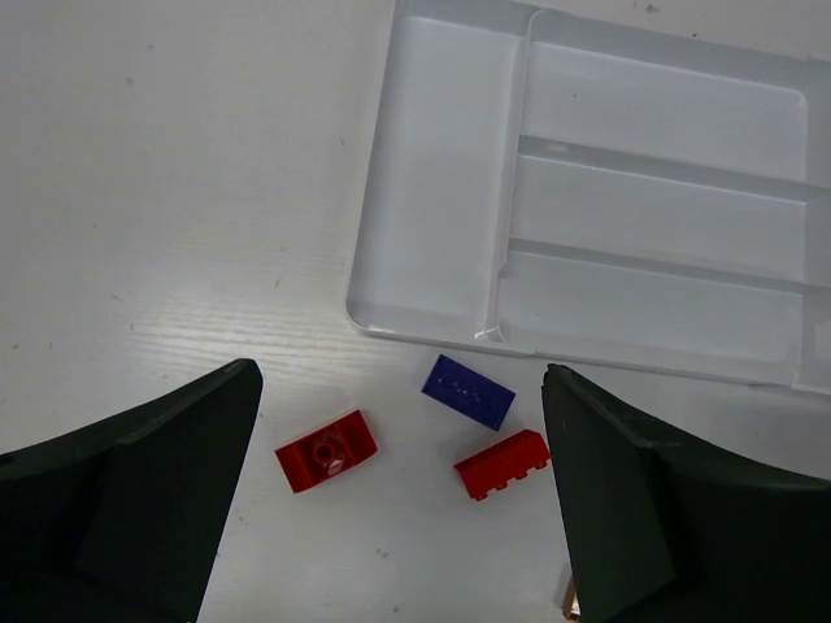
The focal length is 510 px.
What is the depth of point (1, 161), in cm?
37.2
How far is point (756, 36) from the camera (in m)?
0.45
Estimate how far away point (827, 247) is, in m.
0.42
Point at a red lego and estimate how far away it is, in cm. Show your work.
Position in the image: (509, 460)
Opposite edges: (495, 446), (511, 477)
Size in pixels = sqrt((511 - 495)^2 + (477 - 446)^2) = 35 px
Actual size: about 2.4 cm
Depth = focal length * actual size / size in pixels = 510 * 2.4 / 35 = 35.0 cm
